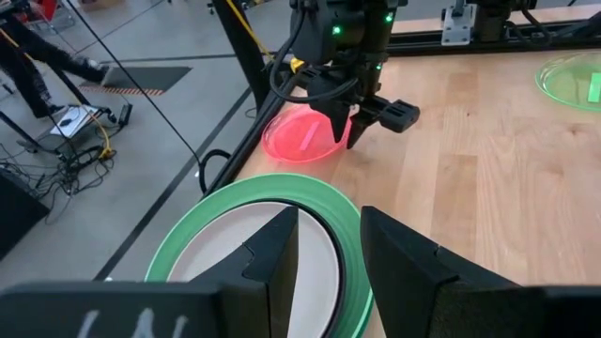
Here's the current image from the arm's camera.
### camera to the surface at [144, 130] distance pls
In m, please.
Around 2.51 metres

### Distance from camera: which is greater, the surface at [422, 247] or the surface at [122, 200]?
The surface at [122, 200]

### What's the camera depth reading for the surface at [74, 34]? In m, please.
Around 4.85 metres

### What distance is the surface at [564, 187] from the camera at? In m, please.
Around 0.36 metres

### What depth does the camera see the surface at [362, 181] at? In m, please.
Around 0.43 metres

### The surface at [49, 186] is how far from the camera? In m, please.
Around 2.22 metres

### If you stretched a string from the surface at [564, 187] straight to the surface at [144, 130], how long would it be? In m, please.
Around 2.73 metres

